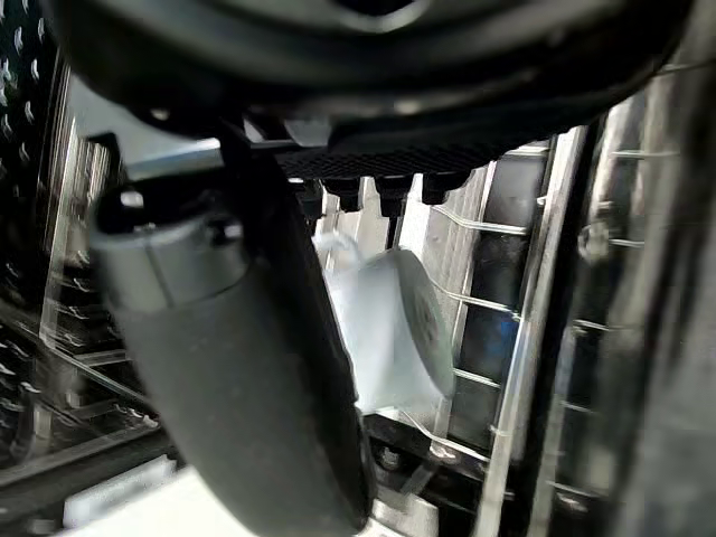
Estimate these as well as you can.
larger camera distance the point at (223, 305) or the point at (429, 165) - The point at (429, 165).
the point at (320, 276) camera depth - 0.063 metres.
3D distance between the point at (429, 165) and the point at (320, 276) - 0.038 metres.
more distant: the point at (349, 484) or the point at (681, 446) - The point at (681, 446).
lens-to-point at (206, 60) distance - 0.044 metres.
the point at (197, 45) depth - 0.043 metres.
